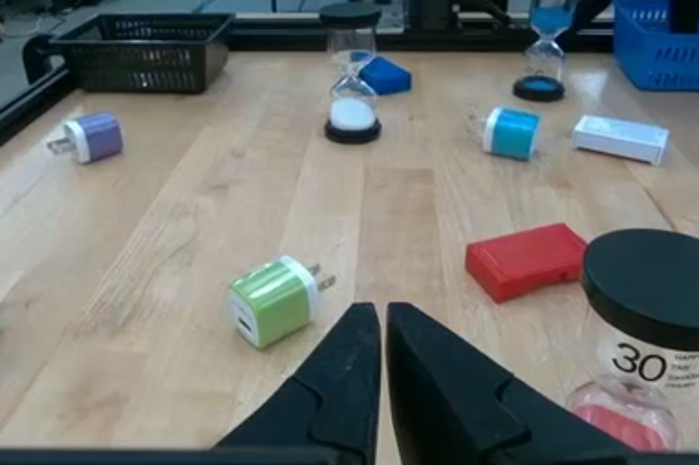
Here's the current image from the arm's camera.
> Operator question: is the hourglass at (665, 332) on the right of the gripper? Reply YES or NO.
YES
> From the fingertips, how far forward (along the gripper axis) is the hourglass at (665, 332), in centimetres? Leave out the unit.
3.4
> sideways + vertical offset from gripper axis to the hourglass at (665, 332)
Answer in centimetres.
right: 7.7 and down: 2.2
